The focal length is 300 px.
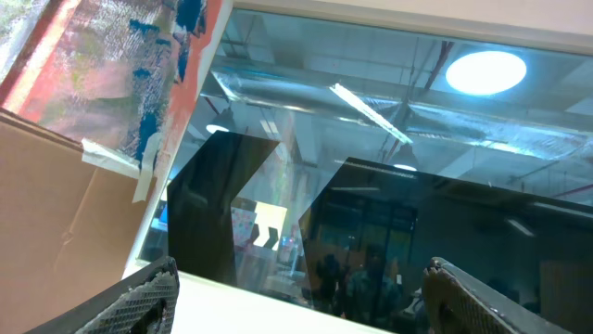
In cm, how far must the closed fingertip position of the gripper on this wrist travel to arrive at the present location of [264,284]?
76.9

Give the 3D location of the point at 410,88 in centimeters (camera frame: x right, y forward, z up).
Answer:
(34.5, 93.1, 24.5)

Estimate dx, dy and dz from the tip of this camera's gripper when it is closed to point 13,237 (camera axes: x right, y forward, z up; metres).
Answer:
(-0.481, 0.408, -0.084)

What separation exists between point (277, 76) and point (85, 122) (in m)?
0.559

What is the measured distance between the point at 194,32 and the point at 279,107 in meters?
0.332

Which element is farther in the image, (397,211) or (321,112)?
(321,112)

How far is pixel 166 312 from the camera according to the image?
0.093 m

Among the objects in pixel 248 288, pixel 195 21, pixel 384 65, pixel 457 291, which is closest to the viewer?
pixel 457 291

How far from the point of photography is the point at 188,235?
858 millimetres

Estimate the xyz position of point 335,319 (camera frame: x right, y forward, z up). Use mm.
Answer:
(93, 751, -381)

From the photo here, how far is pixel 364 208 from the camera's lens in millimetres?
833

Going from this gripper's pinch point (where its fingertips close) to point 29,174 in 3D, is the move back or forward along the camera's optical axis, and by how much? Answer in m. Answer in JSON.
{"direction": "forward", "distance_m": 0.414}

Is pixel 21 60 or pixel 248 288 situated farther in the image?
pixel 248 288

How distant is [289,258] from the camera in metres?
0.816

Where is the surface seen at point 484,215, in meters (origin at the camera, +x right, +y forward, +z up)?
(0.499, 0.804, -0.130)

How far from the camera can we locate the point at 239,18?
3.494 ft

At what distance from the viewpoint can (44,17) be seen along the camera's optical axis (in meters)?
0.497

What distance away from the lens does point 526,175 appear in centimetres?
82.7

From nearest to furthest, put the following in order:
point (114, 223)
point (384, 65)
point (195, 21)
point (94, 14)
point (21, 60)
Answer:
point (21, 60), point (94, 14), point (114, 223), point (195, 21), point (384, 65)

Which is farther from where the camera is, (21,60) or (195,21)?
(195,21)

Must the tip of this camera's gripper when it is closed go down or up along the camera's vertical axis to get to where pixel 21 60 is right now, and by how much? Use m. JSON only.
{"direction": "up", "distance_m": 0.204}

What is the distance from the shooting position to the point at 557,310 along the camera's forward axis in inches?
28.80

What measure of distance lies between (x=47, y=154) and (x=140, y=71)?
0.284 m

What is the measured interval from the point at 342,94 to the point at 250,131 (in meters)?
0.307

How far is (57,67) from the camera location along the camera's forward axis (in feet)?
1.742

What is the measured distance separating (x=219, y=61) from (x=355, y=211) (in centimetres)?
66.1

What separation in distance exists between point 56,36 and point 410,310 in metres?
0.952
